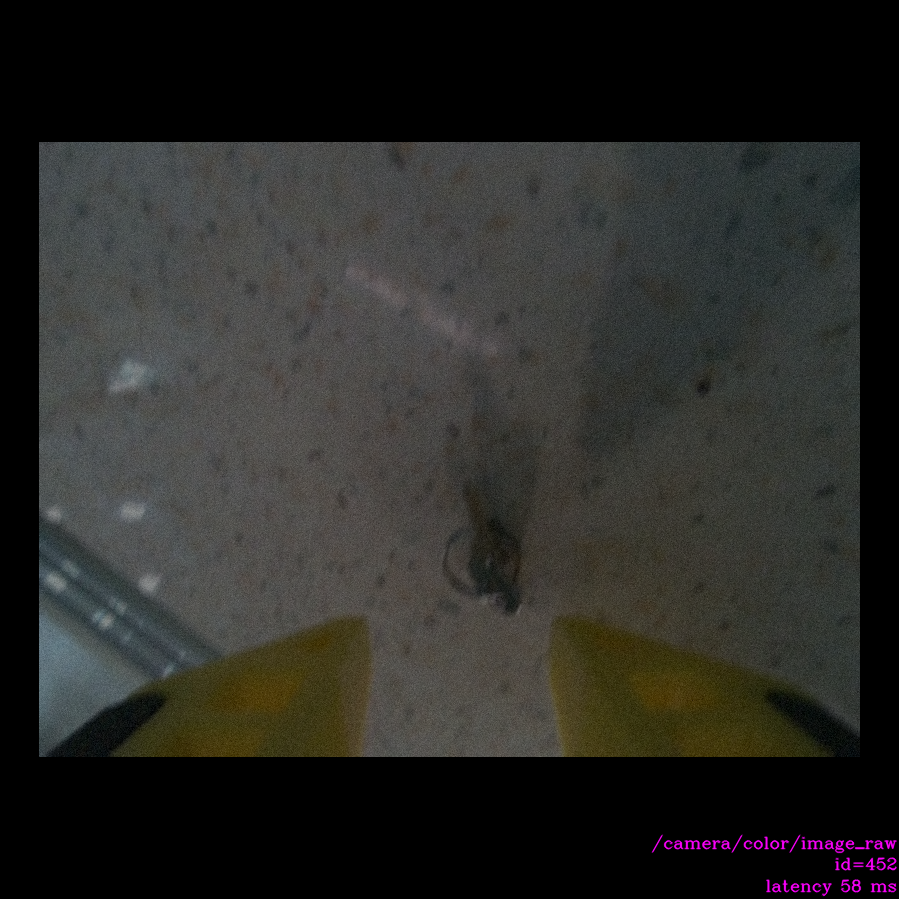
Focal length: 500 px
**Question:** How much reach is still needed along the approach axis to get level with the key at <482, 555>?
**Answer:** 1.2 centimeters

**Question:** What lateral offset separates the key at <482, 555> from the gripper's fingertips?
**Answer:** Right by 0.5 centimeters

